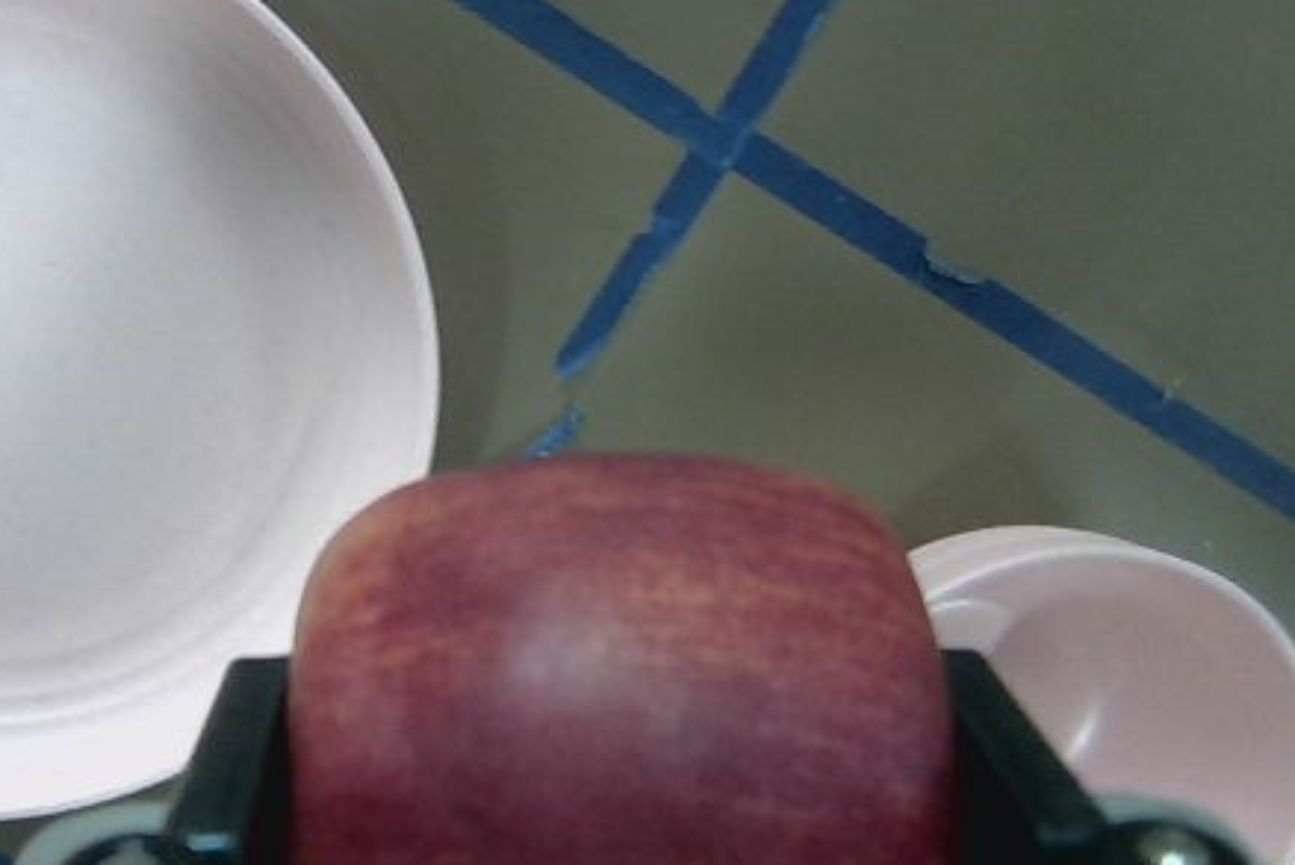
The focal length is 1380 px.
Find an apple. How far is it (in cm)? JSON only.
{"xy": [626, 834], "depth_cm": 12.9}
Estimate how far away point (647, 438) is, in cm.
31.9
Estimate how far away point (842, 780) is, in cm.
13.0
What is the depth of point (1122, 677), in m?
0.322
